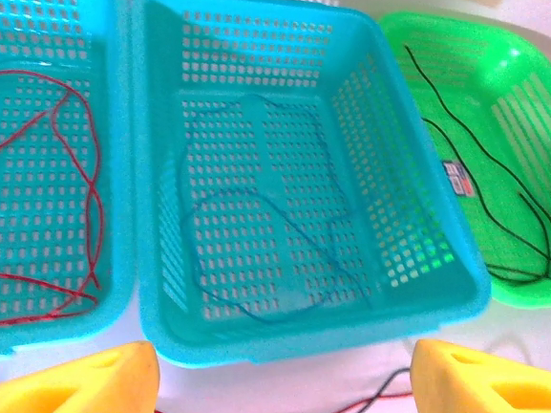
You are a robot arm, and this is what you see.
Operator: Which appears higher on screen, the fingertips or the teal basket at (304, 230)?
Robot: In the shot, the teal basket at (304, 230) appears higher than the fingertips.
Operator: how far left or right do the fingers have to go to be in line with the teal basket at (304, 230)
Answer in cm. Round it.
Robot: Relative to the jaws, the side-to-side position of the teal basket at (304, 230) is 2 cm right.
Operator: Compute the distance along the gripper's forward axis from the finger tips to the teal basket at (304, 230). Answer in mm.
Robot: Looking down the gripper's axis, the fingertips are behind the teal basket at (304, 230) by 280 mm.
